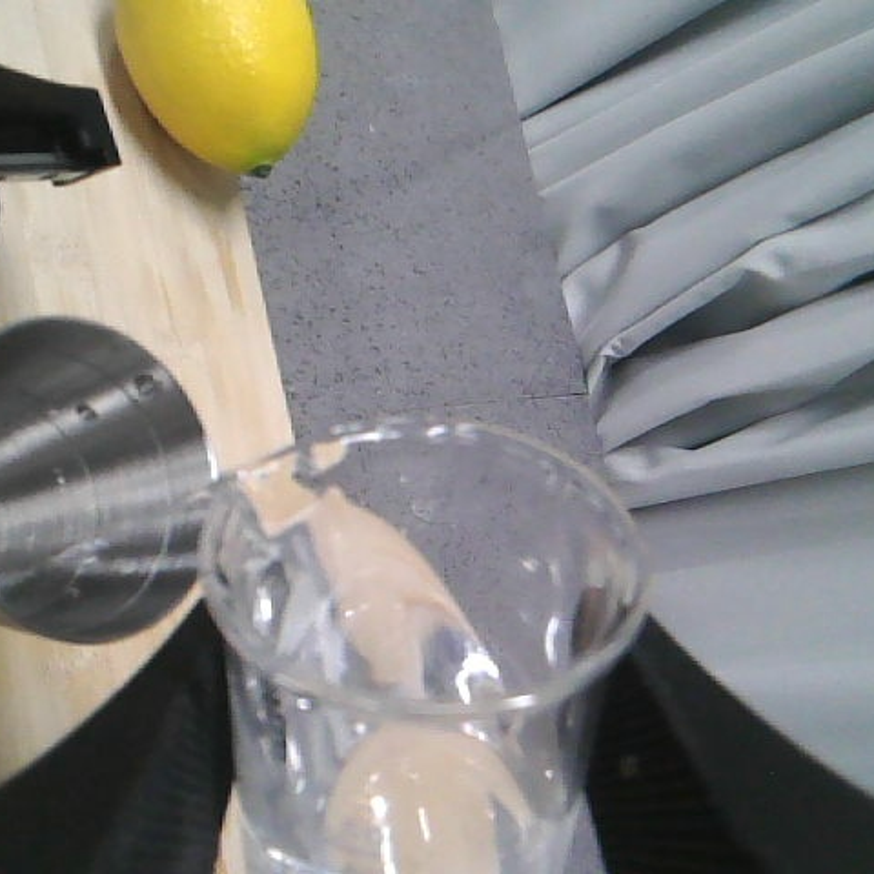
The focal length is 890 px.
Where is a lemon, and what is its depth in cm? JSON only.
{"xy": [223, 71], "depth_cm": 28.8}
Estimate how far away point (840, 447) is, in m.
0.529
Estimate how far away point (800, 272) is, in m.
0.523
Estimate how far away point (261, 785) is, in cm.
10.4
